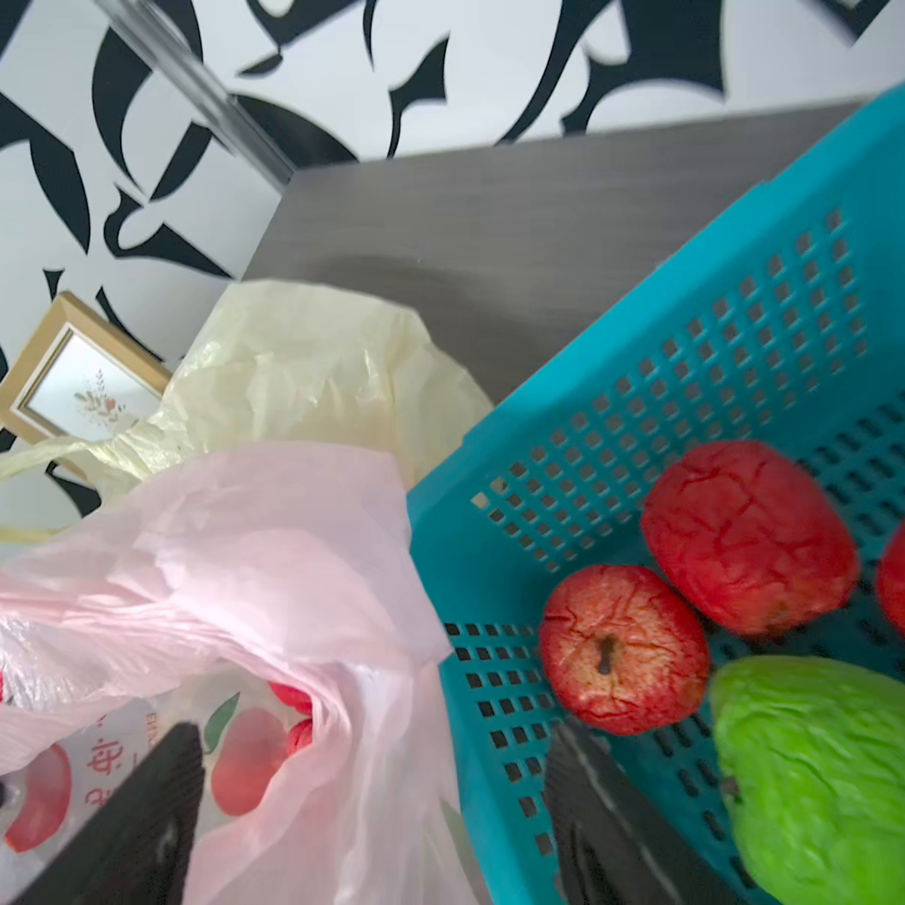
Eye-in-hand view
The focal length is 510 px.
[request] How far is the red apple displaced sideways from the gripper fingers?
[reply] Right: 90 mm
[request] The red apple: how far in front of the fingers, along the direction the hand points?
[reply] 84 mm
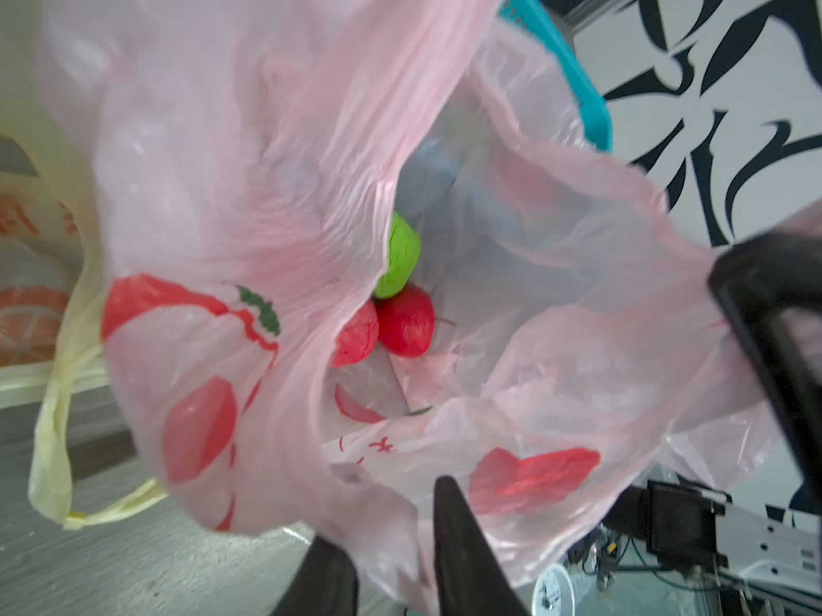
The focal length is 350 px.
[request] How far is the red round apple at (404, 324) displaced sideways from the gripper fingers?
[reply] Right: 12 mm
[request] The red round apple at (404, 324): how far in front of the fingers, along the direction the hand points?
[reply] 163 mm
